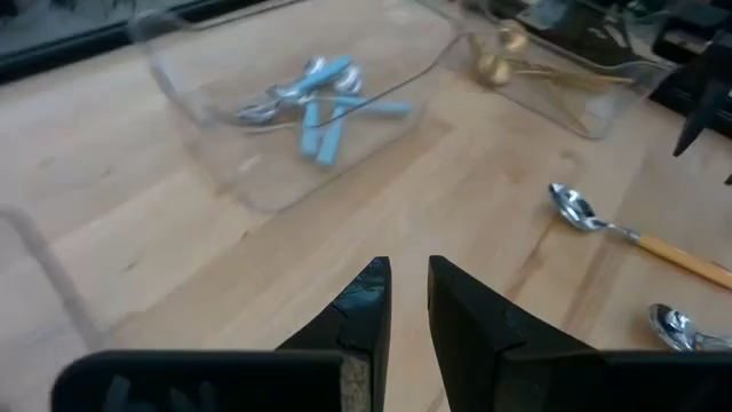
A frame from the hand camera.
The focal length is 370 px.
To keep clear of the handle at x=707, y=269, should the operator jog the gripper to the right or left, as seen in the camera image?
left
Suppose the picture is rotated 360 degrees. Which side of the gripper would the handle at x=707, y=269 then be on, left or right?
right
